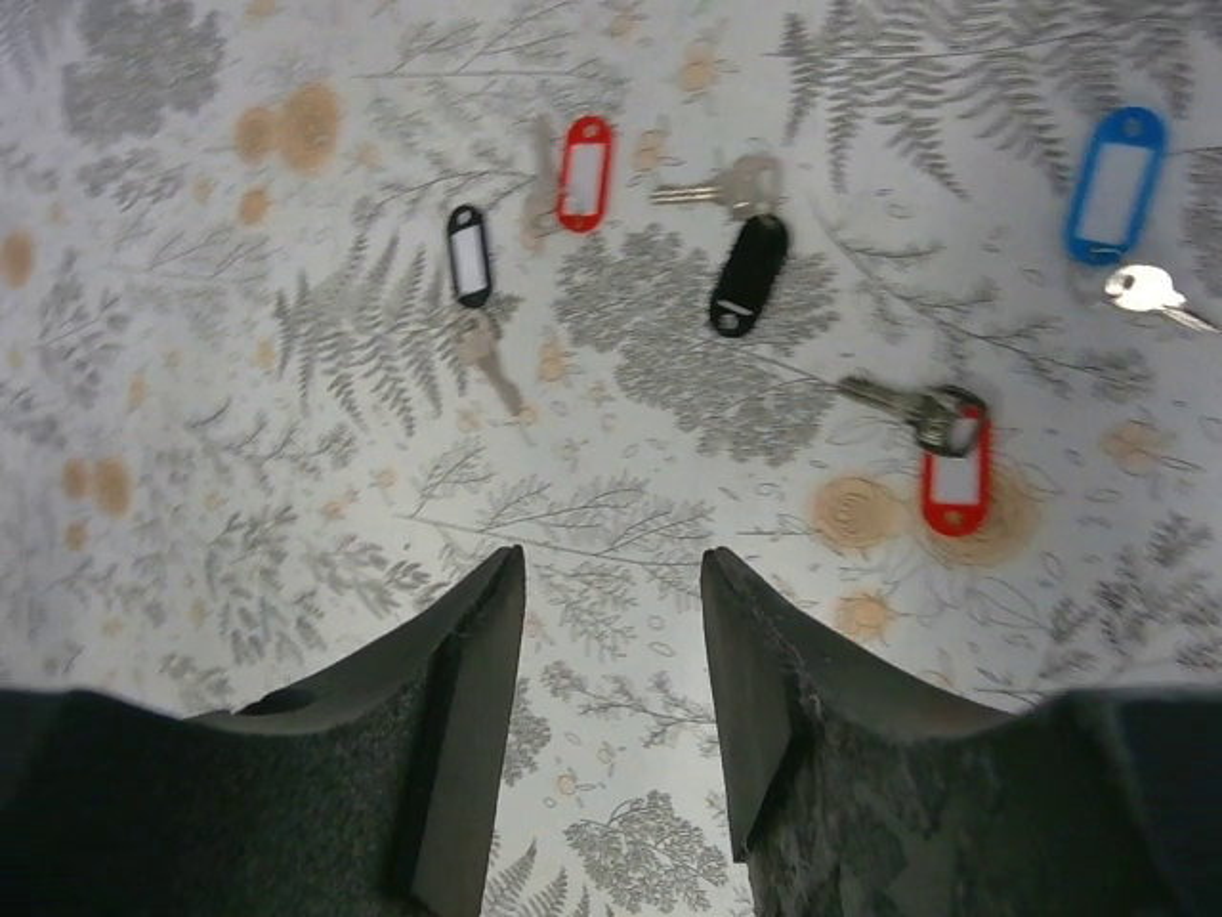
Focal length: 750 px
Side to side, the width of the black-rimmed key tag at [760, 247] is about 2.0 cm.
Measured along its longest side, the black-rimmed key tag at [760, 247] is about 4.8 cm.
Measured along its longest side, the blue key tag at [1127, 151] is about 4.9 cm.
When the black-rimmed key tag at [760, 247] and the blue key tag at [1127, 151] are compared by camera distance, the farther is the black-rimmed key tag.
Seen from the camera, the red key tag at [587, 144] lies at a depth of 31.6 cm.
